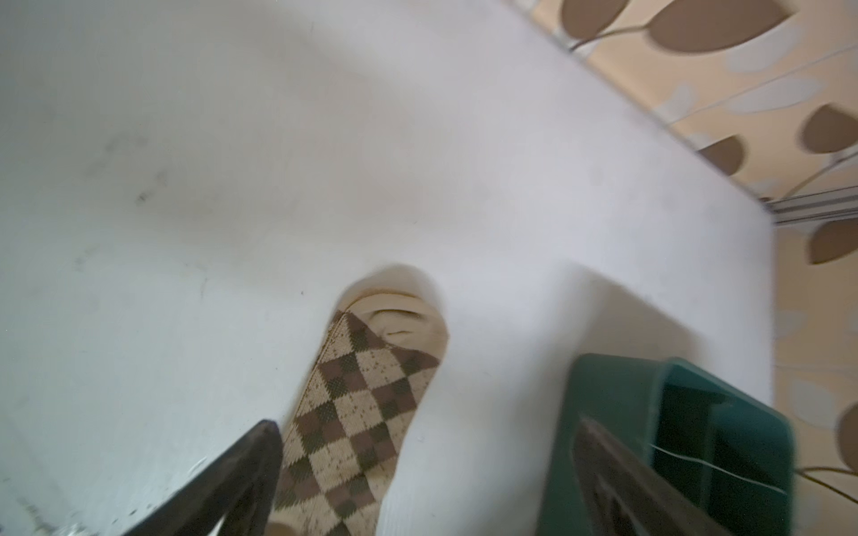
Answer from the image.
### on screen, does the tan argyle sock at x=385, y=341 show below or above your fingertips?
Above

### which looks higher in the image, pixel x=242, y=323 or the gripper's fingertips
Pixel x=242, y=323

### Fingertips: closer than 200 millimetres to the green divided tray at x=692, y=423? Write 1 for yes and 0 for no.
0

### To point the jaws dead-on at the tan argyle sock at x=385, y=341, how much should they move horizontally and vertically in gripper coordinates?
Left: 29 millimetres / down: 53 millimetres

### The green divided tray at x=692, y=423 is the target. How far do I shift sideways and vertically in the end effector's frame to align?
Right: 250 millimetres / down: 160 millimetres

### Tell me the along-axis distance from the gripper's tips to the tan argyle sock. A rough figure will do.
110 millimetres

